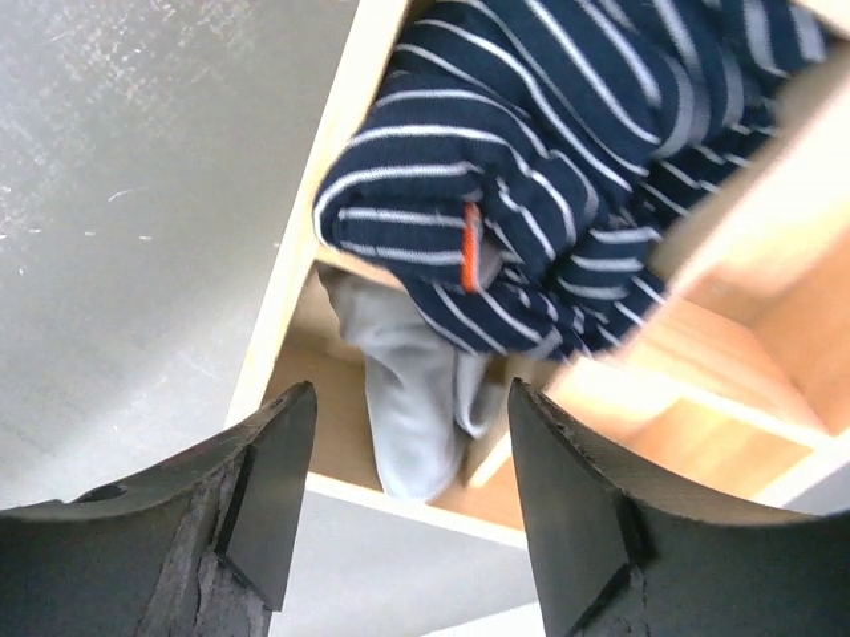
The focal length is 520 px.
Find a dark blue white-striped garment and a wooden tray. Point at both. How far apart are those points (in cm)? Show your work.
Dark blue white-striped garment: at (558, 146), depth ≈ 9.6 cm
Wooden tray: at (292, 266), depth ≈ 11.0 cm
Difference in the image plane ≈ 5.7 cm
Depth difference = 11.0 - 9.6 = 1.4 cm
Straight-line distance = sqrt(difference in the image plane^2 + depth difference^2) = sqrt(5.7^2 + 1.4^2) = 5.9 cm
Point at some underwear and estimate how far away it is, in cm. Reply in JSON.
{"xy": [405, 398], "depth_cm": 14.2}
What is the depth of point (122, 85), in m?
0.139
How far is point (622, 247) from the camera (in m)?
0.103
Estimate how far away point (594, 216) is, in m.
0.101
